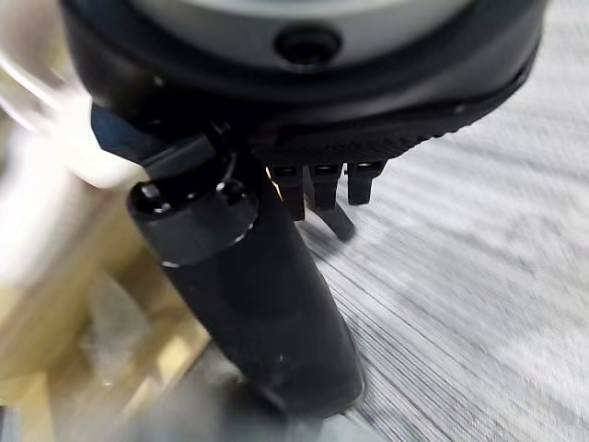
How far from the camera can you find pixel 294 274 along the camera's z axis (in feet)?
0.258

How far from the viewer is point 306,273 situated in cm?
8.4

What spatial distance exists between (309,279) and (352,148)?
0.041m

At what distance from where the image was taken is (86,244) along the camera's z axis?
0.261 meters

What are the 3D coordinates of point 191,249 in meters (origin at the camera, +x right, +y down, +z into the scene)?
(-0.023, 0.004, 0.062)

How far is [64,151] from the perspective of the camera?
192mm

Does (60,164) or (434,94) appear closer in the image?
(434,94)

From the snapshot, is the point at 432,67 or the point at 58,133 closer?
the point at 432,67

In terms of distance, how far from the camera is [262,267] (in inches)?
2.79

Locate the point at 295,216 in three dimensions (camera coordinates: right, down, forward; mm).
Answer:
(1, -7, 154)

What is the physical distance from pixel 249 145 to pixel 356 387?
0.381 feet

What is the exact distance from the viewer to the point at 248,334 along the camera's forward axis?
7.8 centimetres

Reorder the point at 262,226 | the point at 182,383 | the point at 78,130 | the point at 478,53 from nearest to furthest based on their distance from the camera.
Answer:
the point at 478,53 < the point at 262,226 < the point at 78,130 < the point at 182,383

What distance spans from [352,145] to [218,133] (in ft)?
0.098

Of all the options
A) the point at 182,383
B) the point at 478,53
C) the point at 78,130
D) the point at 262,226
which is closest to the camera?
the point at 478,53

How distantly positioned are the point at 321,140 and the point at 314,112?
1.1cm

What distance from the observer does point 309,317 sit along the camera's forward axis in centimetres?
8.7

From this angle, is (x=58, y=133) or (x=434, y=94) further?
(x=58, y=133)

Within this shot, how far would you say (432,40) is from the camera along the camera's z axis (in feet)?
0.137

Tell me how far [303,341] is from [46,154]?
0.234 m

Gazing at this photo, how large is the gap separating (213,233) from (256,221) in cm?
1.1

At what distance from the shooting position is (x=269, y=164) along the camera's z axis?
0.073 meters

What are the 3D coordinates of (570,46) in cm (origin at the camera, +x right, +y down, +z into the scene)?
(27.5, -18.3, 27.2)
